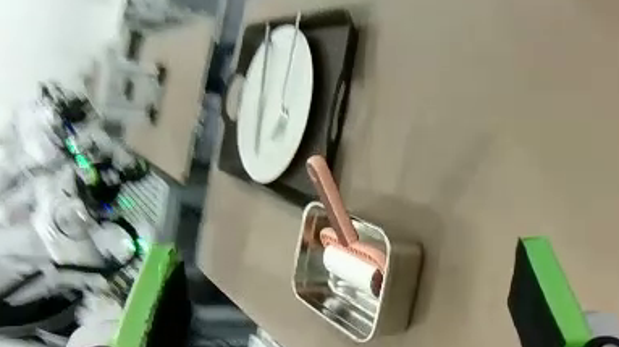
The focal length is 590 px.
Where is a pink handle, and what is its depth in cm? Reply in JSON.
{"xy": [317, 165], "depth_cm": 60.3}
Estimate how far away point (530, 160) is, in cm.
52.3
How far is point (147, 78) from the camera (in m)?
2.469
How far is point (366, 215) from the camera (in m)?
0.711
